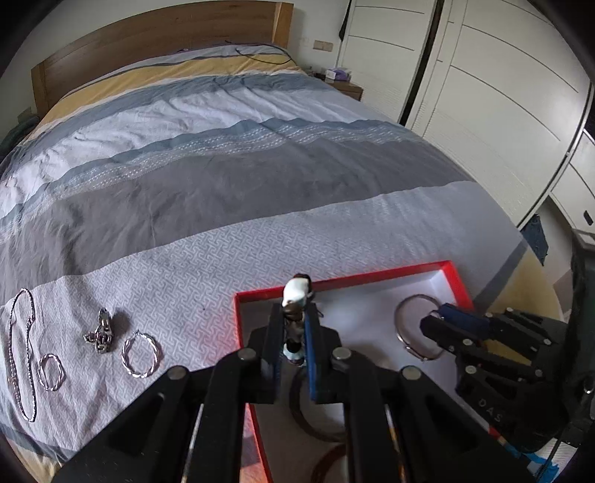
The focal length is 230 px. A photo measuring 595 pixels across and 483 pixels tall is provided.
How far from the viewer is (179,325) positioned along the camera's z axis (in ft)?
0.53

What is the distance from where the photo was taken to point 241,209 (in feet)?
0.78

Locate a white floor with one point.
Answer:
(559,246)

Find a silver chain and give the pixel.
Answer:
[18, 352]

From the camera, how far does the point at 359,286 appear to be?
18.3 centimetres

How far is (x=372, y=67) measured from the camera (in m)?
1.15

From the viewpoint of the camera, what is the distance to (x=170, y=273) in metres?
0.18

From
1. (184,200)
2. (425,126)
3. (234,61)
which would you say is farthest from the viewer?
(425,126)

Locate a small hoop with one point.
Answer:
(50, 372)

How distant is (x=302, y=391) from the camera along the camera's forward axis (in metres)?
0.15

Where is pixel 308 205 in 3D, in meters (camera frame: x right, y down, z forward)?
(0.016, -0.051, 0.254)

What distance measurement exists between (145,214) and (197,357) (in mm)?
172

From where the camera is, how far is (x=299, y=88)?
672mm

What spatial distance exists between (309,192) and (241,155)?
123 millimetres

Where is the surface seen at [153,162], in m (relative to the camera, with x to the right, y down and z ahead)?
(-0.219, -0.136, 0.286)

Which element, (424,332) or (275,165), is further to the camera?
(275,165)

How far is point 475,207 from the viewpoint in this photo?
328 millimetres

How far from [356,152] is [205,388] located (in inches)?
15.25

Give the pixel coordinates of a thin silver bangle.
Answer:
(404, 327)

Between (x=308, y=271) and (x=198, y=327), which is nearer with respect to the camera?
(x=198, y=327)

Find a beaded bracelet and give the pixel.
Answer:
(295, 294)

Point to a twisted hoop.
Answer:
[141,352]

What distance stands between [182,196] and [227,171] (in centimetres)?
7.1
